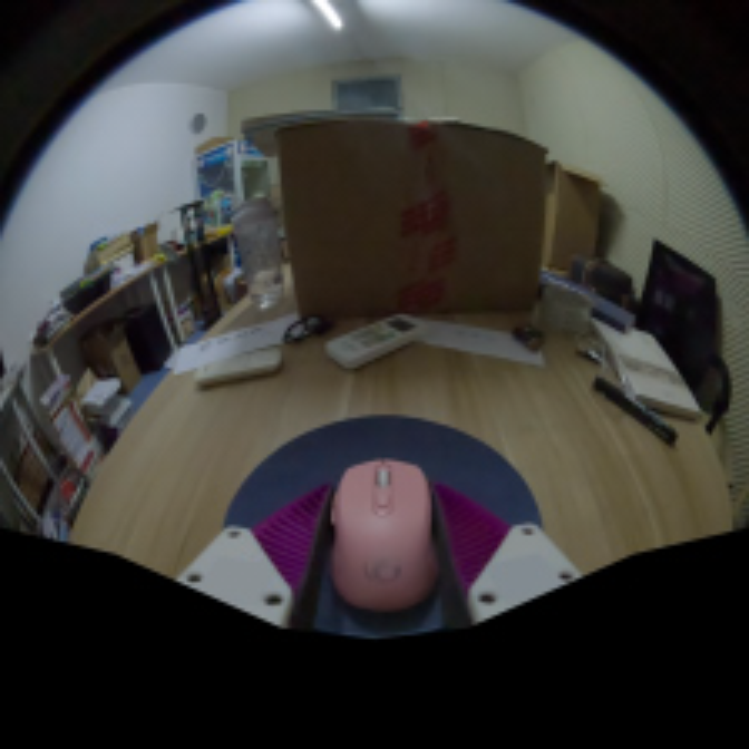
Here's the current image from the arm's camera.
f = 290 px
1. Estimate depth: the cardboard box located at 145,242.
62.6 inches
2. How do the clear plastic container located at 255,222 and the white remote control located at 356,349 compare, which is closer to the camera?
The white remote control
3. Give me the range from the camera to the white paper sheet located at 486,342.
15.1 inches
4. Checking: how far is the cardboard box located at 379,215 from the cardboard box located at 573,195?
76.4 inches
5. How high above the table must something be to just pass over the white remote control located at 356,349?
0.7 inches
